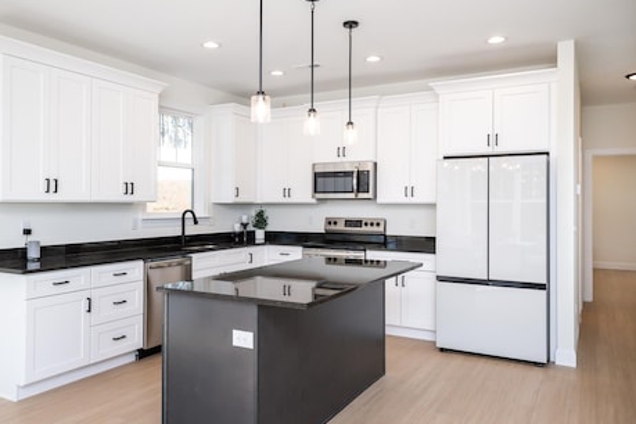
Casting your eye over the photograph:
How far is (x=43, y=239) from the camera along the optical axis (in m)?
4.09

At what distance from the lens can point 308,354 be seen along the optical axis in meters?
3.00

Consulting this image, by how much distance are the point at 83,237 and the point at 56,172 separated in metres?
0.76

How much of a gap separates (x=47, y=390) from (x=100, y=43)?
2783 mm

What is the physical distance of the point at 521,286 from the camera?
4.48 meters

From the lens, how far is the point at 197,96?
5763 mm

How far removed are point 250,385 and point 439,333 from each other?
2673 millimetres

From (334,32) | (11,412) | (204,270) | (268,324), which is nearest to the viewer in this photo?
(268,324)

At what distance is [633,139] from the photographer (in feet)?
24.6

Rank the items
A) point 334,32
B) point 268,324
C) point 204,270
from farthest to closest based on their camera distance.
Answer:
point 204,270 > point 334,32 > point 268,324

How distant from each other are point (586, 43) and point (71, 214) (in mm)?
4628

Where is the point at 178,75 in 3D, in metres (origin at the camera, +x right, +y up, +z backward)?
(-1.48, 1.44, -5.37)

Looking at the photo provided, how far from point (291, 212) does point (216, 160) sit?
1145 millimetres

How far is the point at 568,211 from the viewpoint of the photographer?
4481 mm

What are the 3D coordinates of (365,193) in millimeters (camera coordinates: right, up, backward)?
(491, 201, -5533)

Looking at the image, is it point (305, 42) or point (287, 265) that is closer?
point (287, 265)

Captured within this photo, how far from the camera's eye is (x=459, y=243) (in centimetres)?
472

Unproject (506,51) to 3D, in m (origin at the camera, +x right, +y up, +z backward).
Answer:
(1.68, 1.43, -4.71)

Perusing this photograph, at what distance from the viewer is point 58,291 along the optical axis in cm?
359

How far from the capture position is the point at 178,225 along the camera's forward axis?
546 cm

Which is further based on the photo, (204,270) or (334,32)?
(204,270)

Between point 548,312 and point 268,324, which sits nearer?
point 268,324

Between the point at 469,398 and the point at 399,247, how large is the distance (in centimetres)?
196
